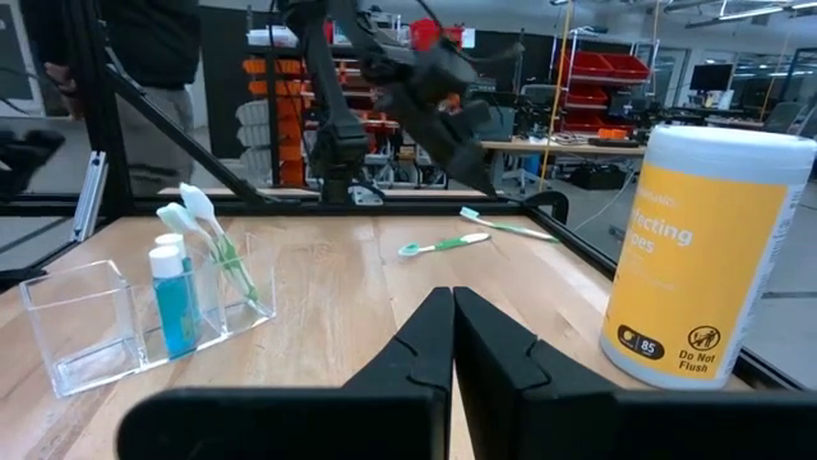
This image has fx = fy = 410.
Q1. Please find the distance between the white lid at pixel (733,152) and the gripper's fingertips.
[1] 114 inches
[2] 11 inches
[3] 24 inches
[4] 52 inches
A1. 2

